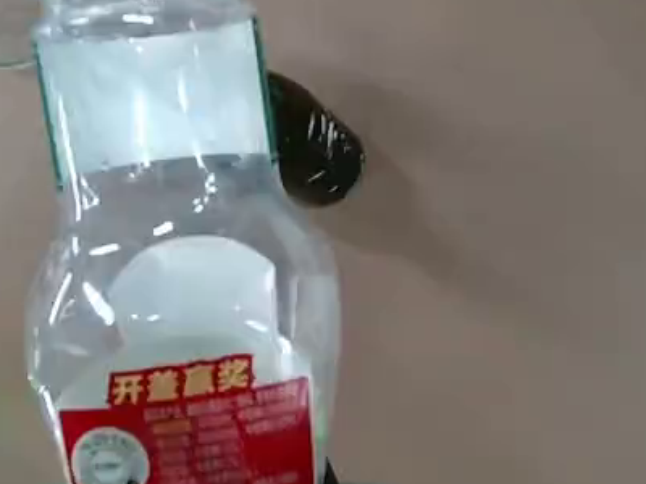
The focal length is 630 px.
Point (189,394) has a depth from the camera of ten centimetres.
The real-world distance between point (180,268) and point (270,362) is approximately two centimetres.
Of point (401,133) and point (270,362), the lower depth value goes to point (270,362).
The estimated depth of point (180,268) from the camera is ten centimetres.
